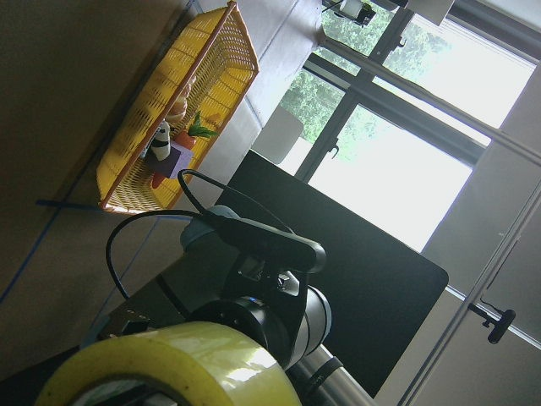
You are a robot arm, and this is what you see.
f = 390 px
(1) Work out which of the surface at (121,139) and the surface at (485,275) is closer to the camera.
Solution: The surface at (121,139).
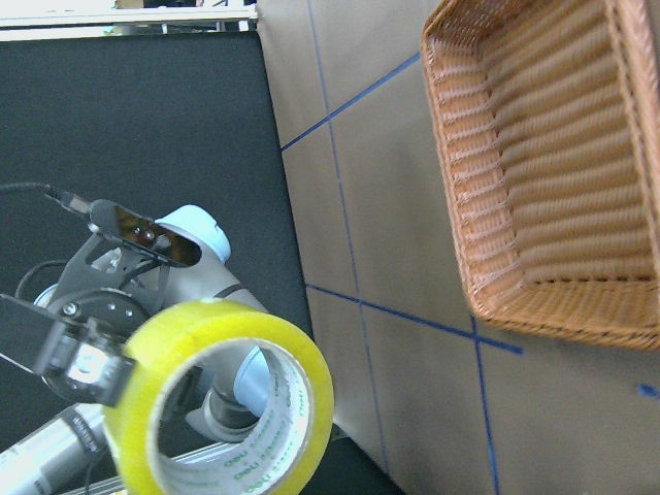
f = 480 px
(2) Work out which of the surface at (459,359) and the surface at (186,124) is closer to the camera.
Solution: The surface at (459,359).
